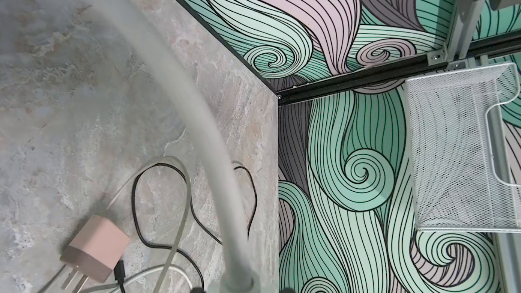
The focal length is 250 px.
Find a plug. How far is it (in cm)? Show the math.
Position in the image: (92, 253)
Opposite edges: (71, 242), (110, 274)
Size in pixels = √((110 - 71)² + (274 - 242)²) = 50 px
Actual size ≈ 4.5 cm
Distance = focal length × actual size / size in pixels = 250 × 4.5 / 50 = 22.5 cm
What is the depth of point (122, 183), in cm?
28.7
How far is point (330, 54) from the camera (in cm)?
57.3
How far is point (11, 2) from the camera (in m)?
0.218
